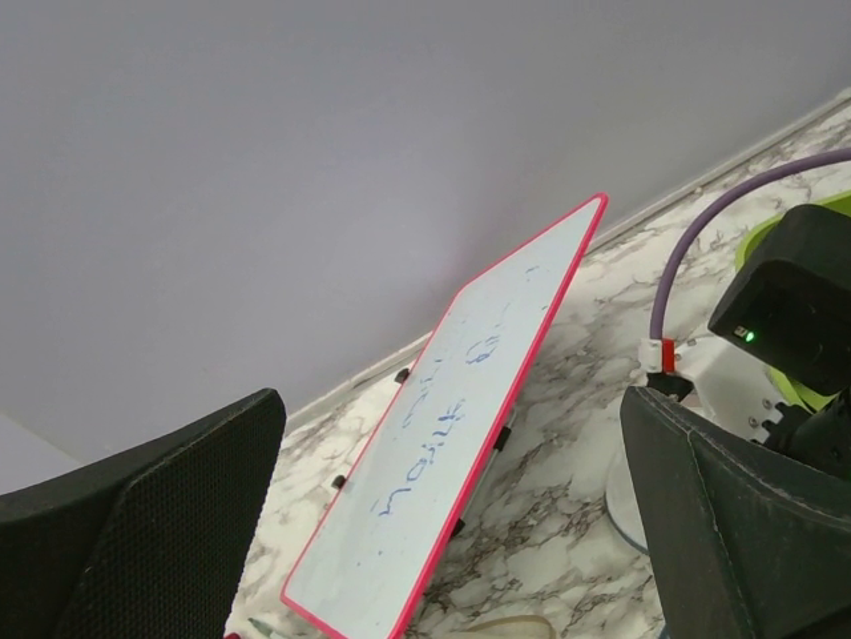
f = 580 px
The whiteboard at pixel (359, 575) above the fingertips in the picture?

No.

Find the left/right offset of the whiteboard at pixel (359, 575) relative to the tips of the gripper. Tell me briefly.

It's 82 millimetres to the left.

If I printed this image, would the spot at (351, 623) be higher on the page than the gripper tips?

No.

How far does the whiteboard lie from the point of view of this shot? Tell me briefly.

Maybe 428 millimetres.

